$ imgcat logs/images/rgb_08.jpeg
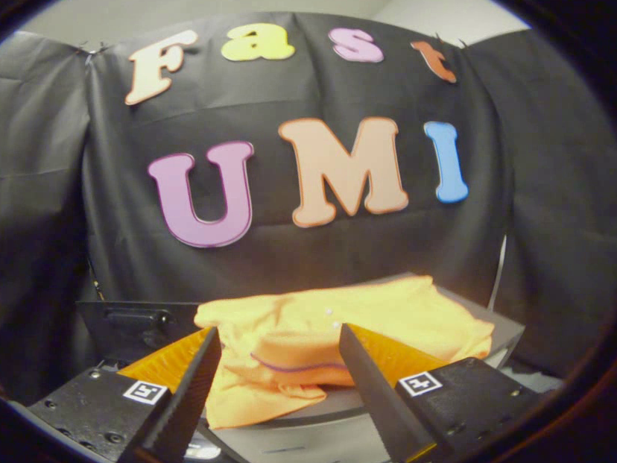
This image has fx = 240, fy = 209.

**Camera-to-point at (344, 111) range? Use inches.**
23.2 inches

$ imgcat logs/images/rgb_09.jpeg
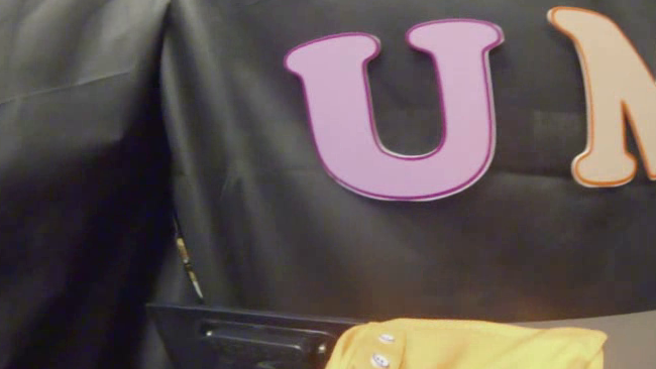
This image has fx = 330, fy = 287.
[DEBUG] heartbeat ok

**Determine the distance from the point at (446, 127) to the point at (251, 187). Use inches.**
13.0 inches

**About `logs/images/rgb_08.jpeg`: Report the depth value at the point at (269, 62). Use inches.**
21.0 inches

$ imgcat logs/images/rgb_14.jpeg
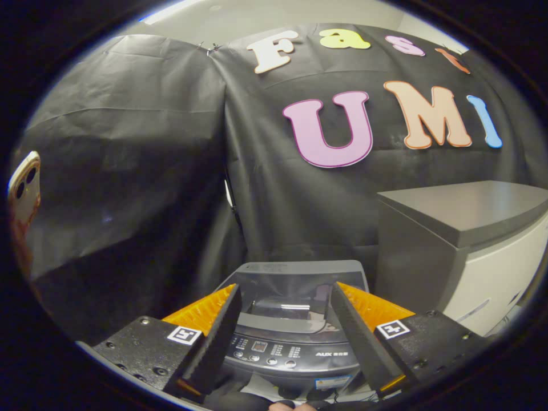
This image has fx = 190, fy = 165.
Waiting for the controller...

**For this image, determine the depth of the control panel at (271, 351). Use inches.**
9.5 inches

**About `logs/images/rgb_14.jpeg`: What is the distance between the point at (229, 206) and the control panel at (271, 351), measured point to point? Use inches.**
20.7 inches

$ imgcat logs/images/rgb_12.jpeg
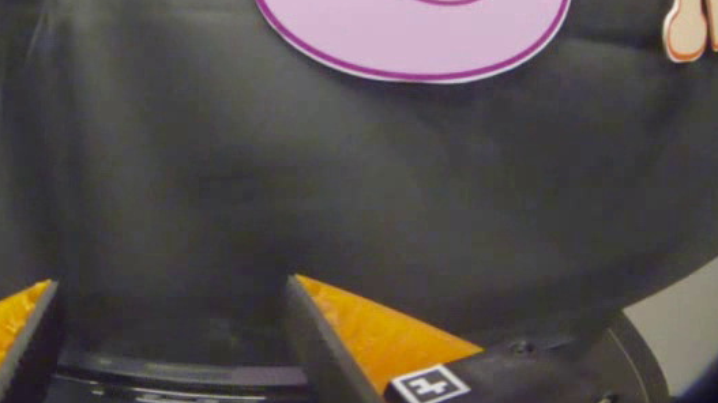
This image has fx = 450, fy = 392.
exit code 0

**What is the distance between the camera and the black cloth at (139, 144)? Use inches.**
12.6 inches

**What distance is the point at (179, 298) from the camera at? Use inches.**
15.3 inches

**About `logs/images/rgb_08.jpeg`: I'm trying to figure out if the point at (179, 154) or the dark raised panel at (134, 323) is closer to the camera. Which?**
the dark raised panel at (134, 323)

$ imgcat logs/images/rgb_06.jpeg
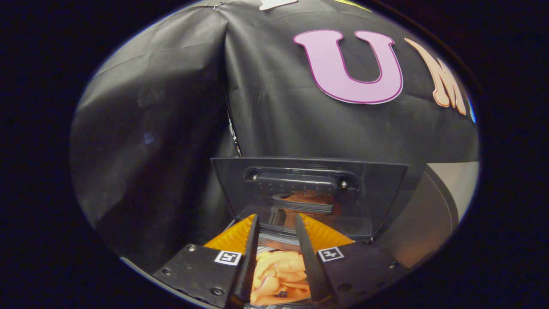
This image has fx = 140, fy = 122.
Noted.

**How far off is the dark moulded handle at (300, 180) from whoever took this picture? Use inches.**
7.9 inches

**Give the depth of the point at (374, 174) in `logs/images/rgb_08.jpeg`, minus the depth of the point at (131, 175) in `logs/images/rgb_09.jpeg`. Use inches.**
6.5 inches

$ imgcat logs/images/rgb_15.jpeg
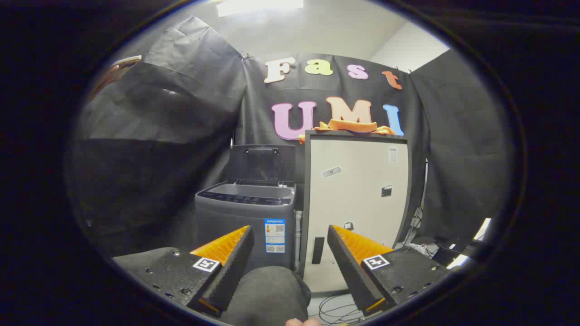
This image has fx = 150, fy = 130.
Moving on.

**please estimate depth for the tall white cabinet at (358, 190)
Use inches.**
16.0 inches

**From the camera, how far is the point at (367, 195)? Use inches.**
16.0 inches

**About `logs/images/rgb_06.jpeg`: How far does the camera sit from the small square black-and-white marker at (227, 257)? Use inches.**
2.4 inches

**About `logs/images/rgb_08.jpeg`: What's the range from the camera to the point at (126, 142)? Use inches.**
20.1 inches

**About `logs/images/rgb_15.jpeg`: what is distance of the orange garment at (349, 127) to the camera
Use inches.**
15.0 inches

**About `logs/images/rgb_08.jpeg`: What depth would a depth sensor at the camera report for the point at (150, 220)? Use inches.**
22.7 inches

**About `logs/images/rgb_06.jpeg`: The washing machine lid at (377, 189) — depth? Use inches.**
6.9 inches

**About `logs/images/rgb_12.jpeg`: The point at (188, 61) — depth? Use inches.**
11.8 inches

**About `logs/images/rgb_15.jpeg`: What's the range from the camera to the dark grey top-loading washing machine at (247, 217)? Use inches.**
16.3 inches

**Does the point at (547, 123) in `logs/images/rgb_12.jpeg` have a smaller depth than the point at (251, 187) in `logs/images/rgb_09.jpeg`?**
yes

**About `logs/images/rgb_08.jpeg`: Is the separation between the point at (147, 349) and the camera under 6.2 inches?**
no

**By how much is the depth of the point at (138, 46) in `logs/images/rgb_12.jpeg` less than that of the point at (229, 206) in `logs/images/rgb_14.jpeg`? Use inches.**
14.3 inches

